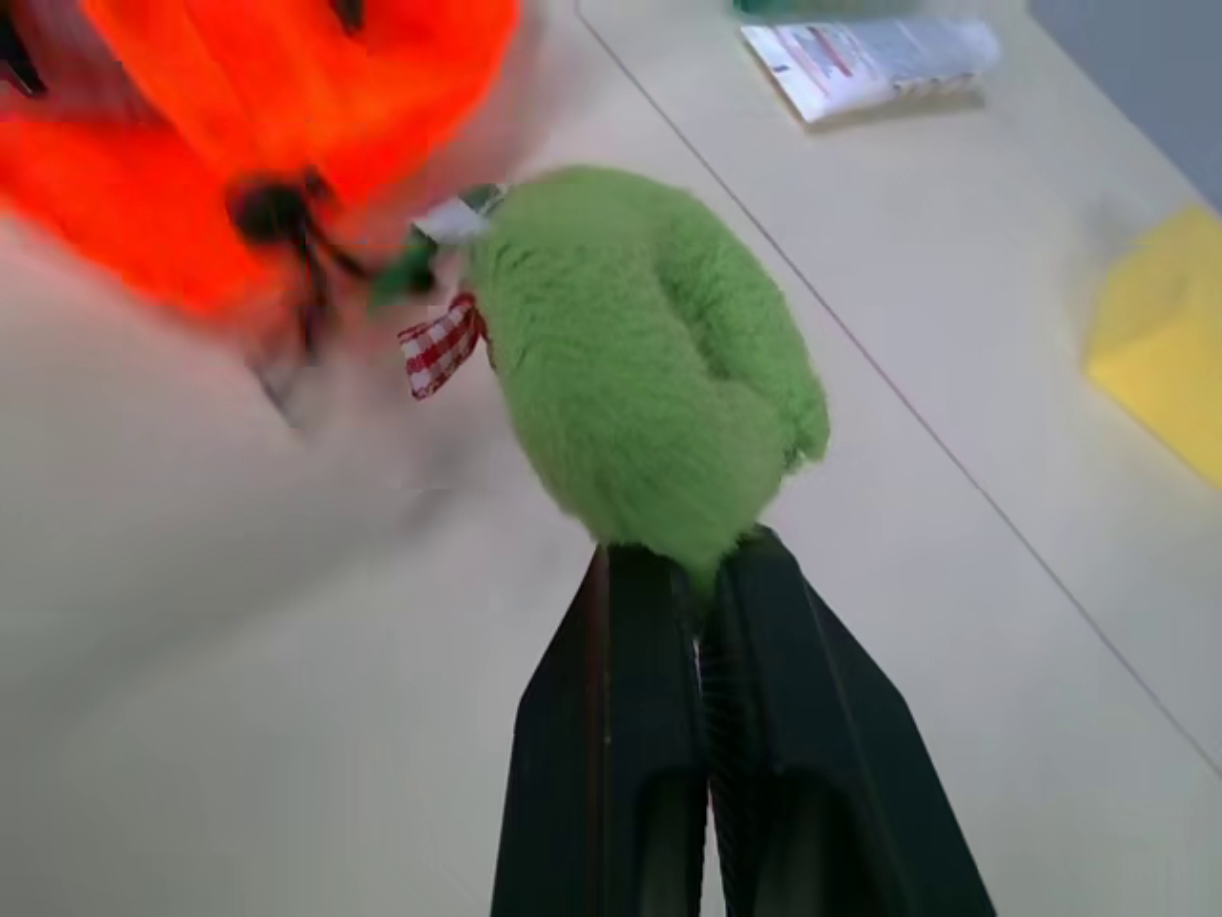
Does a leftward nudge carry the white tube away from the centre or toward the centre of the image?
toward the centre
In image coordinates where y increases downward, which object has the smaller y value: the white tube or the fluffy green charm?
the white tube
In a depth image where larger numbers mean farther from the camera, which would have the smaller value, the white tube or the fluffy green charm?
the fluffy green charm
